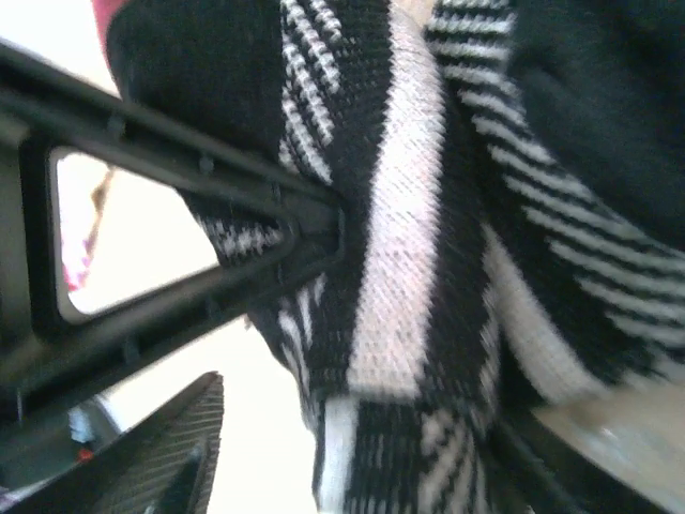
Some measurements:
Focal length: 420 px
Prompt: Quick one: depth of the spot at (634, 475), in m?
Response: Around 0.077 m.

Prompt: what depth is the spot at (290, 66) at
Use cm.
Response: Around 8.1 cm.

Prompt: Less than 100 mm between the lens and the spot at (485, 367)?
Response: Yep.

